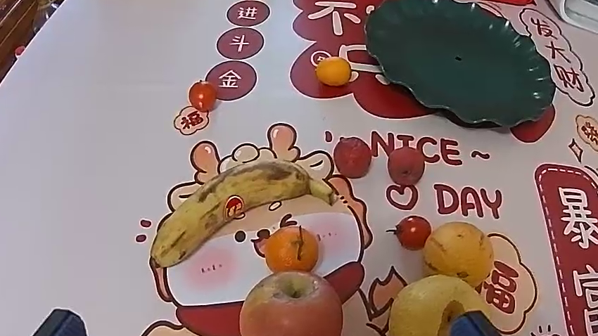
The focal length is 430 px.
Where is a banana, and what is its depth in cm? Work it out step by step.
Position in the image: (271, 181)
Edges: (155, 234), (309, 174)
Apparent size = √((309 − 155)² + (234 − 174)²) = 165 px
Real size ≈ 13.3 cm
Distance = focal length × real size ÷ apparent size = 430 × 13.3 ÷ 165 = 34.7 cm
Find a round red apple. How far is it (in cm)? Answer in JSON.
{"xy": [353, 155], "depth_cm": 36.0}
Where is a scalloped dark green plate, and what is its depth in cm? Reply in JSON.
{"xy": [459, 57], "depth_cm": 46.3}
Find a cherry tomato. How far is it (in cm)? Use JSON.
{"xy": [200, 95], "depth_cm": 41.4}
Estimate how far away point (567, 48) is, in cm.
50.1
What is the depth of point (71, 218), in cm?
36.4
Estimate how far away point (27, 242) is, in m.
0.351
